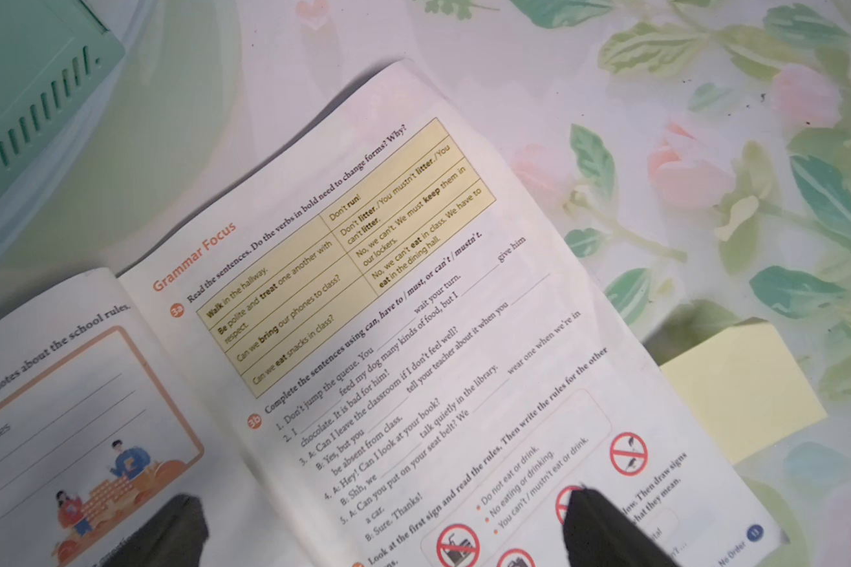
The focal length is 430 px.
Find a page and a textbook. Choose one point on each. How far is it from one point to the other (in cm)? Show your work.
Page: at (426, 377), depth: about 19.0 cm
Textbook: at (361, 363), depth: about 18.8 cm
Gap in the image plane: about 2.9 cm
Depth gap = 19.0 - 18.8 = 0.2 cm
Total distance = sqrt(gap in the image plane^2 + depth gap^2) = sqrt(2.9^2 + 0.2^2) = 2.9 cm
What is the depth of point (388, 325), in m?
0.192
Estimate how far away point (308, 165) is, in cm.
20.2
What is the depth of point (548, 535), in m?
0.186
